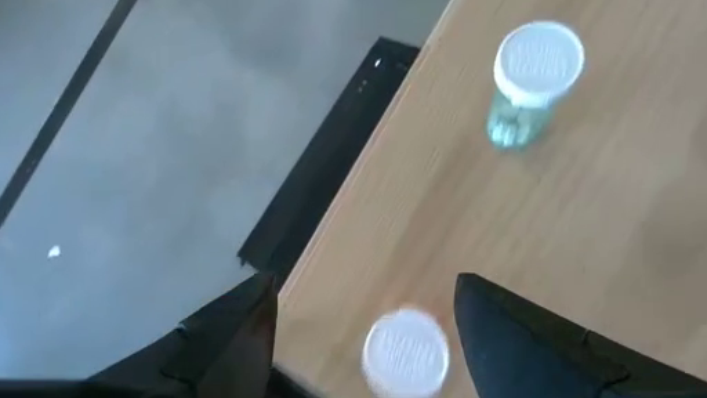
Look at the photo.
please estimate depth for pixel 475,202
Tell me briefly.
The z-distance from the camera to pixel 475,202 is 19.8 centimetres.

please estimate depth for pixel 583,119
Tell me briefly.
The z-distance from the camera to pixel 583,119 is 19.6 centimetres.

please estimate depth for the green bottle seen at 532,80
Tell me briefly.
The z-distance from the camera to the green bottle seen at 532,80 is 14.3 centimetres.

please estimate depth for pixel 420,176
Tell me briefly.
The z-distance from the camera to pixel 420,176 is 20.5 centimetres.

